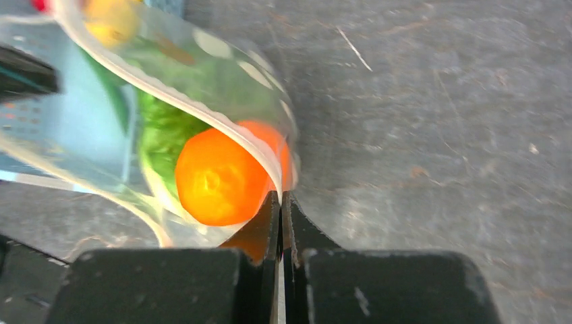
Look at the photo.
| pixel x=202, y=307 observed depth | 1.2 inches |
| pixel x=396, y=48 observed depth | 13.7 inches |
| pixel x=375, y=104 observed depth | 13.8 inches |
